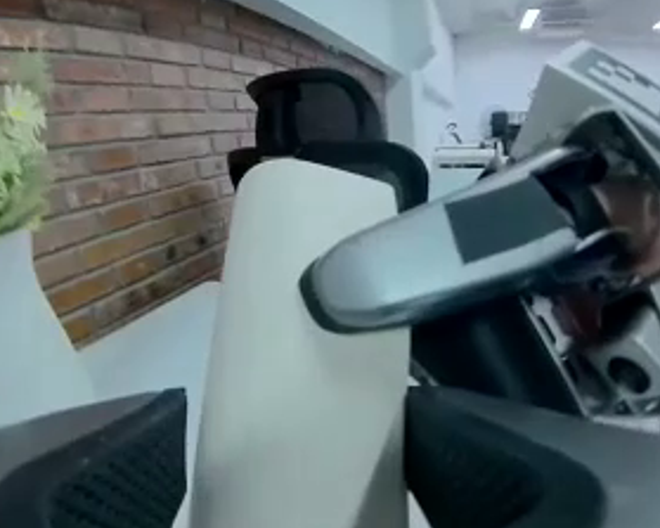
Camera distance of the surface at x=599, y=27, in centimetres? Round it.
420 cm from the camera.
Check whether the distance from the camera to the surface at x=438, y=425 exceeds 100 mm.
No
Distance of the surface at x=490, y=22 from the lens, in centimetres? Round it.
I'd say 470 cm.
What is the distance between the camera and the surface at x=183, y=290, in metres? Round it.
0.84 m, roughly.
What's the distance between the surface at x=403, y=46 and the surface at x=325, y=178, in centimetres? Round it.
I'd say 263 cm.
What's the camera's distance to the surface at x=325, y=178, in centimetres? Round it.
Estimated at 12 cm.
